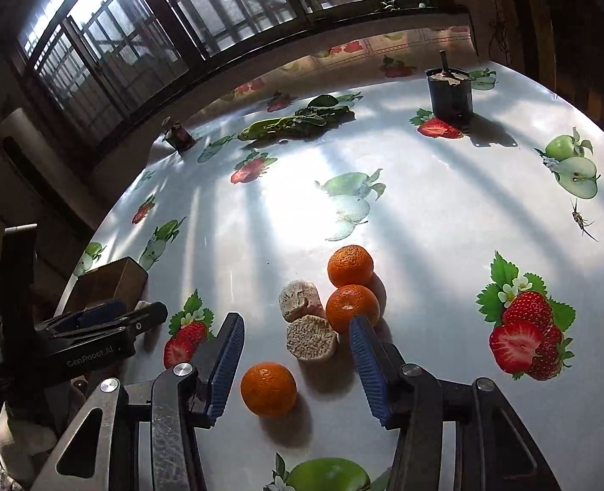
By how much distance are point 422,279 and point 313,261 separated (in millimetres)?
87

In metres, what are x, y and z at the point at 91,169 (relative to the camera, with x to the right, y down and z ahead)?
(-1.627, -0.603, 1.471)

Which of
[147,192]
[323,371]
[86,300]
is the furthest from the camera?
[147,192]

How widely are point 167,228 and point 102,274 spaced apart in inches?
5.04

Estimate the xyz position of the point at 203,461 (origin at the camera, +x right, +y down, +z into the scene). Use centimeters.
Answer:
(-7.1, 15.8, 13.1)

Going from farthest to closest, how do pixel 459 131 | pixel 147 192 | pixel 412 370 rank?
pixel 147 192, pixel 459 131, pixel 412 370

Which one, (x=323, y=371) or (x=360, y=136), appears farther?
(x=360, y=136)

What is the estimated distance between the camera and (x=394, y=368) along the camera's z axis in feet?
0.256

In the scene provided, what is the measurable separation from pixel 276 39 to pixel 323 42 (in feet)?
0.825

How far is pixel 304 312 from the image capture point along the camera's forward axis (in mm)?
163

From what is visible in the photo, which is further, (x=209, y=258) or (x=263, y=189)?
(x=263, y=189)

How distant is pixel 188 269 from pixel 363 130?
278 mm

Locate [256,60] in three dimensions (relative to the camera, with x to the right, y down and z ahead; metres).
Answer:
(-0.205, -0.867, 0.986)

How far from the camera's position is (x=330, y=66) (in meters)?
0.471

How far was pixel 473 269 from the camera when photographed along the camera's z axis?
153 mm

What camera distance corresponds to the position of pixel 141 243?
1.199 ft

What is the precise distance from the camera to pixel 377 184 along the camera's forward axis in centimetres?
24.1

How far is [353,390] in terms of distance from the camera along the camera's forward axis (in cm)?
13.9

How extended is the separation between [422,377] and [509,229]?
160 mm

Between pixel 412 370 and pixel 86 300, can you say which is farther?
pixel 86 300

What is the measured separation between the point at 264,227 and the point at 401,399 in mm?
218

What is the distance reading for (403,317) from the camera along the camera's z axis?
155 mm

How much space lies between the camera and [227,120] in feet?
1.944
